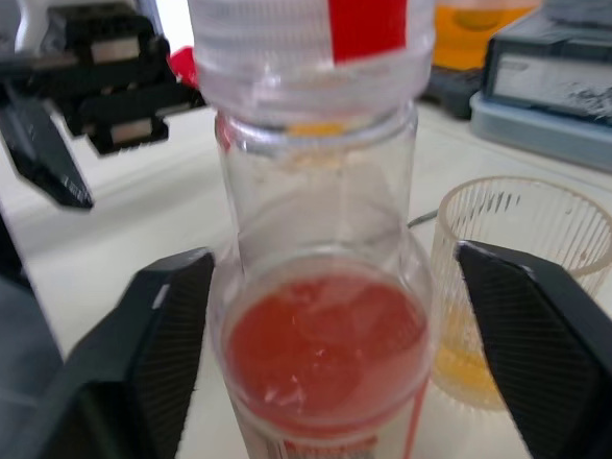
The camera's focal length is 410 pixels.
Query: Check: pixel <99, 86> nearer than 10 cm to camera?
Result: No.
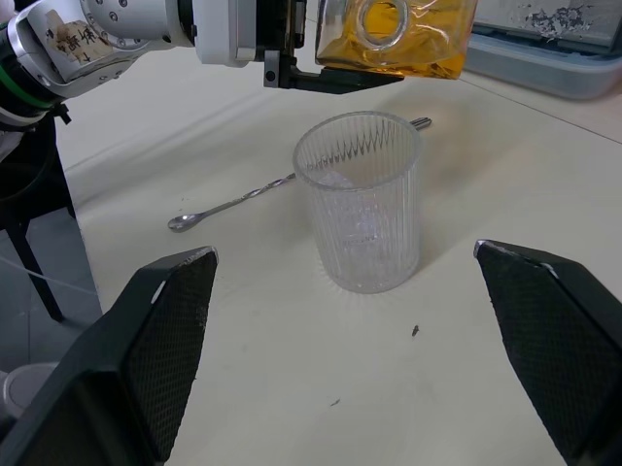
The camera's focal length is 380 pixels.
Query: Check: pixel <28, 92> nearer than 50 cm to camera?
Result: Yes.
